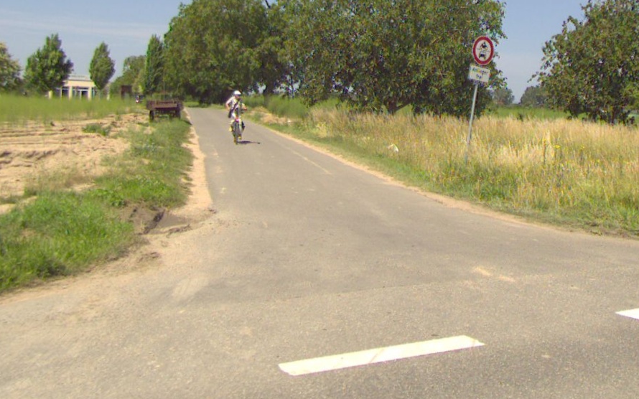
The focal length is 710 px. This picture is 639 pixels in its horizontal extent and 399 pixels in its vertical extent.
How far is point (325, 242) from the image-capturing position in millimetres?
8596

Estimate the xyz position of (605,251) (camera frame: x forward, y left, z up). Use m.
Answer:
(8.62, -3.53, -0.62)

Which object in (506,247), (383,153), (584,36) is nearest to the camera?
(506,247)

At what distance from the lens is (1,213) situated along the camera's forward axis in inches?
349

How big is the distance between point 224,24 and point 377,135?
46.6 metres

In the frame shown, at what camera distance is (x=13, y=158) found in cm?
1416

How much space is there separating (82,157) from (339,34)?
15.8m

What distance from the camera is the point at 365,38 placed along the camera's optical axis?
1173 inches

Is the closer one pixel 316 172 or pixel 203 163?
pixel 316 172

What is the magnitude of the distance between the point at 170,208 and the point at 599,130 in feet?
66.8

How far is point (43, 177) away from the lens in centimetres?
1244

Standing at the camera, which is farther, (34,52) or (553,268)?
(34,52)

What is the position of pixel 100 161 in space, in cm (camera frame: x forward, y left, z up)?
(1479, 447, 76)

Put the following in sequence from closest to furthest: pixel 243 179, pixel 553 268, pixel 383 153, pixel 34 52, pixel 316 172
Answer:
pixel 553 268, pixel 243 179, pixel 316 172, pixel 383 153, pixel 34 52

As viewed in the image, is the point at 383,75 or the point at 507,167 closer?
the point at 507,167

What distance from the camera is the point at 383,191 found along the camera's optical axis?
13.1 meters

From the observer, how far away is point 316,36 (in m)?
29.9

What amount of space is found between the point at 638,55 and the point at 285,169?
2488cm

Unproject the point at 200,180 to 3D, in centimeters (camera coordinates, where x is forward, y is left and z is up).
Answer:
(1444, 237, 39)

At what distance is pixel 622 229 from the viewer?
10402mm

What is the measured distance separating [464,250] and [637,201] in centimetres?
531

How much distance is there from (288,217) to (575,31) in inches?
1120

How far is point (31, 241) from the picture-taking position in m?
7.64
